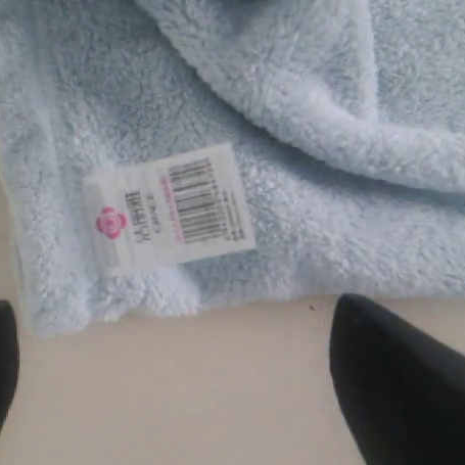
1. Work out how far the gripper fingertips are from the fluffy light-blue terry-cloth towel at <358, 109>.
The gap is 108mm.
